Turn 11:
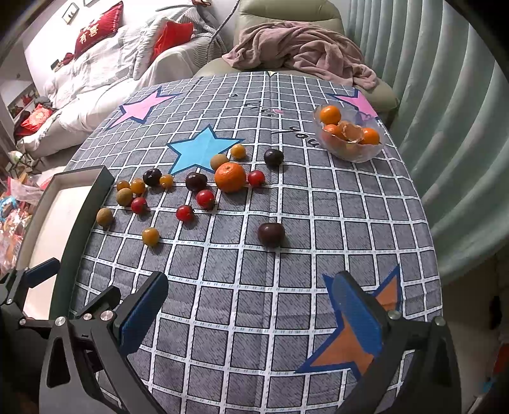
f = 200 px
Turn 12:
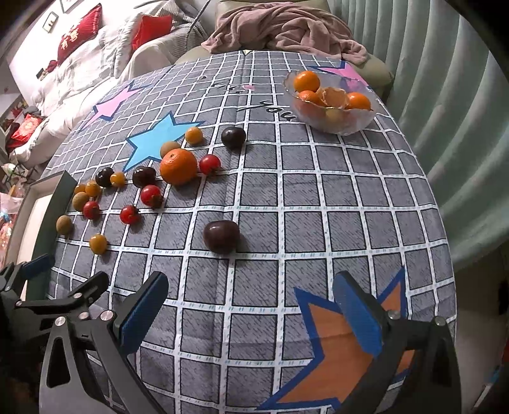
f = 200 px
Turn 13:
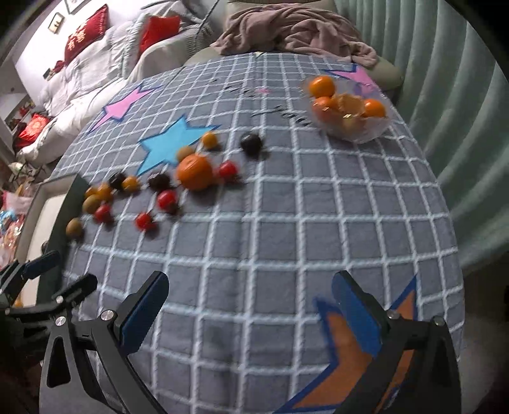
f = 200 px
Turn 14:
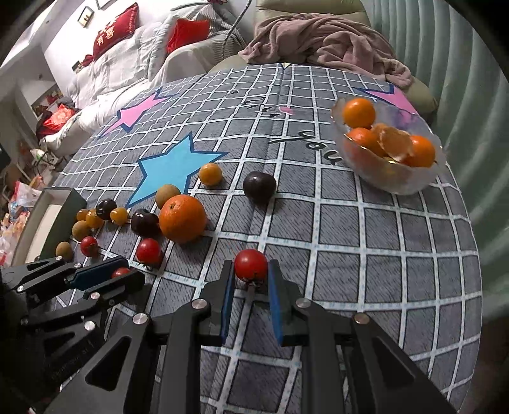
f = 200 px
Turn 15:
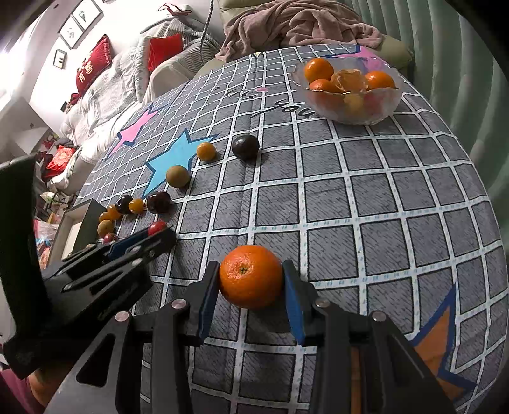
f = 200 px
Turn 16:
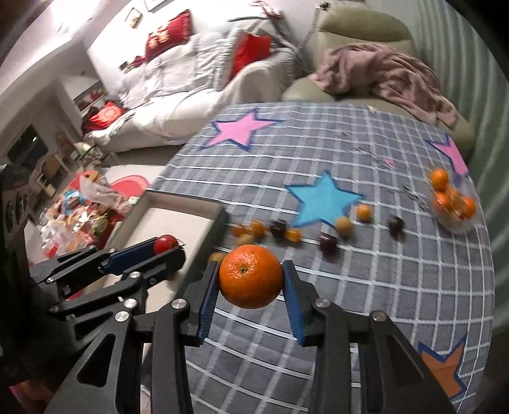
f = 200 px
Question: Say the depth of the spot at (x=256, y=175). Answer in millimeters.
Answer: 364

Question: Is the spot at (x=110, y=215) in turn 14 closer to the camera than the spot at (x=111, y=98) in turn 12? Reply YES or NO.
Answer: YES.

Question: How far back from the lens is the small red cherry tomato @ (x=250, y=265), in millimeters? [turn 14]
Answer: 112

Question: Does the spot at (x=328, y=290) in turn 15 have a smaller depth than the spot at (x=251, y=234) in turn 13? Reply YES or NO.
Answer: YES.

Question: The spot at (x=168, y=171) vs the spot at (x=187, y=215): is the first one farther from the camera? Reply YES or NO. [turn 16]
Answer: YES.

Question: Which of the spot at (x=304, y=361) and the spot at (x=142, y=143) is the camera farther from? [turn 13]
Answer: spot at (x=142, y=143)

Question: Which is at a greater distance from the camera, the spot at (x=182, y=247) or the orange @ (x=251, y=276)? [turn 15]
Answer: spot at (x=182, y=247)

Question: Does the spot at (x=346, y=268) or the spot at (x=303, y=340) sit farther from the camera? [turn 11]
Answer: spot at (x=346, y=268)

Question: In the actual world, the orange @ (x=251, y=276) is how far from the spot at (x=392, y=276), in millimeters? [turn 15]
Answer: 92

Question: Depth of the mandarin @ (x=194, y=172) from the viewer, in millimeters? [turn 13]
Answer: 174

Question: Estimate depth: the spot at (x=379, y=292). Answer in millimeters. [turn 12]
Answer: 128

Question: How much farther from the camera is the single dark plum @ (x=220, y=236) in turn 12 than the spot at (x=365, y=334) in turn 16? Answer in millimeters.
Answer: 84

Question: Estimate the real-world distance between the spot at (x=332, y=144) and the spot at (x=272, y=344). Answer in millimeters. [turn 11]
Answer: 260

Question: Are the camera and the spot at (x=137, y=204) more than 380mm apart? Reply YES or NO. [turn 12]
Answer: NO.

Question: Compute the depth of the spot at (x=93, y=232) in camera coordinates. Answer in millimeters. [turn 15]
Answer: 240

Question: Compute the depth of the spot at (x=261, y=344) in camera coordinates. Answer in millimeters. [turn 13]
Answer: 125

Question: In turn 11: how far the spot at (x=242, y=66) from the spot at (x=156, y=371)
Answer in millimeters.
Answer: 1001

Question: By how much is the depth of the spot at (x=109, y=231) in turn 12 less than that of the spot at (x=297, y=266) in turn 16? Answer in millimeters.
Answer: 66

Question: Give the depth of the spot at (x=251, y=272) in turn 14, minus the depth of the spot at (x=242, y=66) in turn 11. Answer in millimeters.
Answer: -574

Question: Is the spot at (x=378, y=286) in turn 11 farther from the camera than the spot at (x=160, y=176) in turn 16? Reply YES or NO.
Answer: NO.

